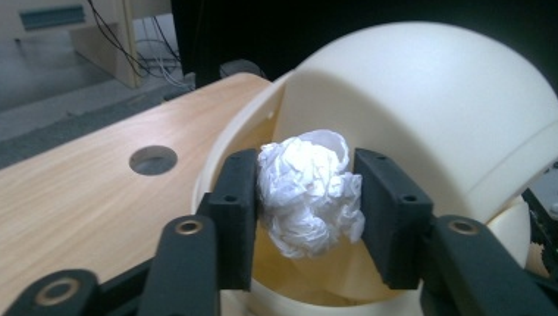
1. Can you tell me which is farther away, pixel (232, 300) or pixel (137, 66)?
That's pixel (137, 66).
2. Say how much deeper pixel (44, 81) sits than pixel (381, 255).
144.9 centimeters behind.
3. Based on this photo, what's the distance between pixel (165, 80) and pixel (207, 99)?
About 138.2 centimeters apart.
